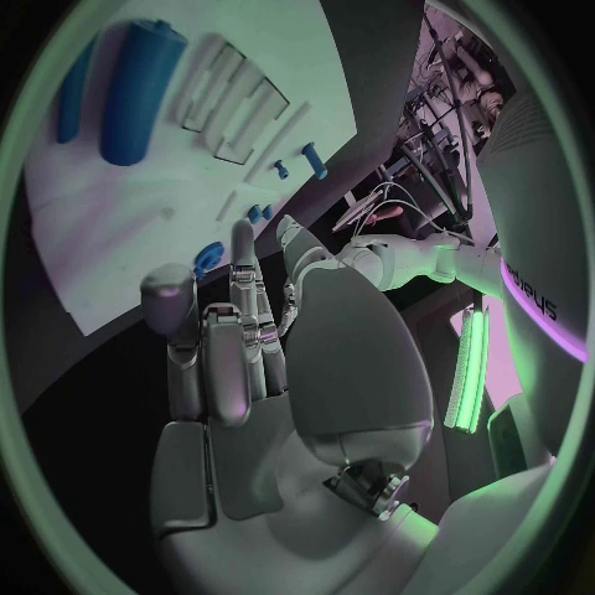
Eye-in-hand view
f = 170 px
> How far does the camera sit from the point at (228, 141)? In inches, please. Digits only.
4.3
> What's the additional depth of the point at (277, 163) compared with the point at (174, 166)? In inches, please. Digits only.
3.4
> Please report the distance between the lens and the point at (430, 212). In inches, please. Digits only.
40.0
> I'd like the distance from the camera to the point at (435, 210). In inches, please. Digits only.
38.4
> The point at (277, 163) to the point at (376, 249), how far? In inches, please. Digits only.
10.4
> how far away is the point at (376, 249) from the camera in this shot
In inches, please. Digits only.
13.5
> I'd like to know the distance between the point at (228, 141) and the point at (430, 212). In inches, please. Digits only.
60.9
